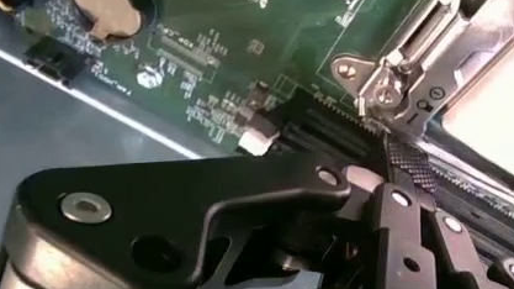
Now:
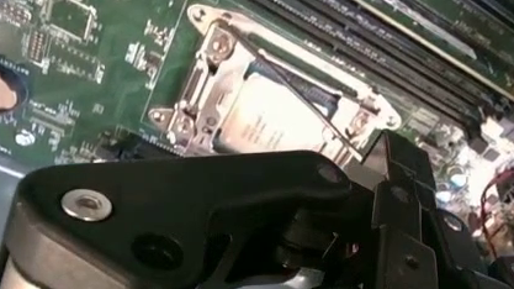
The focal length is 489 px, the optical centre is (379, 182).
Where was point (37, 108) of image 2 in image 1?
[168, 36]
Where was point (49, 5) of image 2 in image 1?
out of view
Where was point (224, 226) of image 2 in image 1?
on the gripper
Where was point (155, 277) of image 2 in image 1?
on the gripper
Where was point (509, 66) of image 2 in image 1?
out of view
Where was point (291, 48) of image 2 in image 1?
out of view
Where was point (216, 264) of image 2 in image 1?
on the gripper
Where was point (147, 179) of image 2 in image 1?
on the gripper
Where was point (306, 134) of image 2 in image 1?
out of view
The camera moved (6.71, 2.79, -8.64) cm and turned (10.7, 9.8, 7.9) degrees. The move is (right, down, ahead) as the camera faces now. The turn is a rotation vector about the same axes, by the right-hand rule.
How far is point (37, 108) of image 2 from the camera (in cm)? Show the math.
Same point in image 1: (168, 36)
Lens distortion: small
Corrected for the turn = (168, 36) rotated by (-10.7, -9.8, -7.9) degrees = (56, 160)
Shift in y = 160 - 108 = 52 px
Pixels from centre = 160 - 182 = -22 px
Depth = (focal length * move down - pixels from centre * move ahead) / shift = (489 * 2.79 - (-22) * (-8.64)) / 52 = (1364.31 - 190.08) / 52 = 1174.23 / 52 = 22.6 cm
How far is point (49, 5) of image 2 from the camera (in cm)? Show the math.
Same point in image 1: out of view, so can't triangulate
Depth by eye ≈ 19.6 cm
